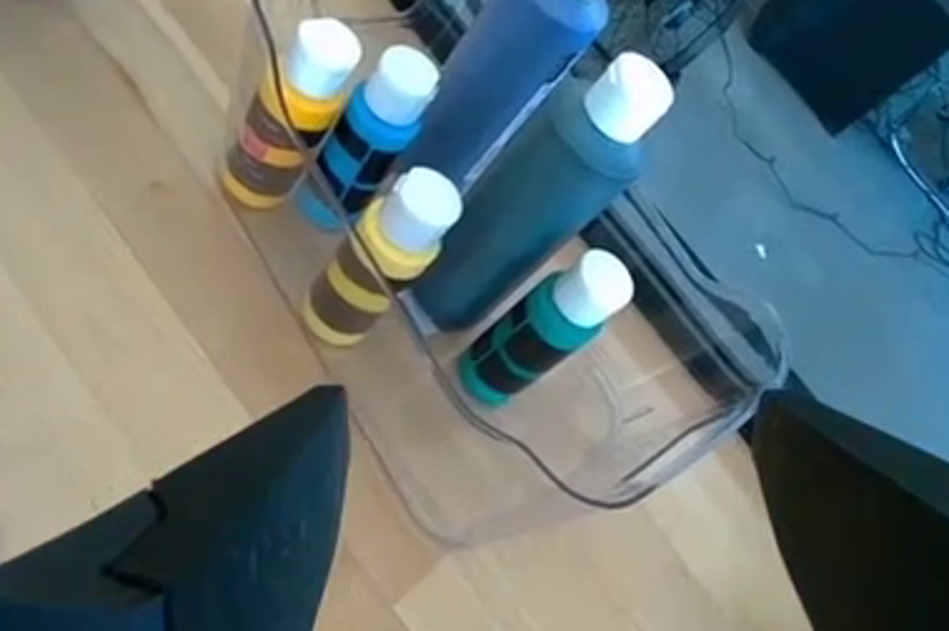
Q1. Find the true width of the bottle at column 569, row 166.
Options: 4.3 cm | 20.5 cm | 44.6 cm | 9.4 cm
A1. 4.3 cm

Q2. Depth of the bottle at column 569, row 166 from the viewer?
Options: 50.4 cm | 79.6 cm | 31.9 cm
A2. 31.9 cm

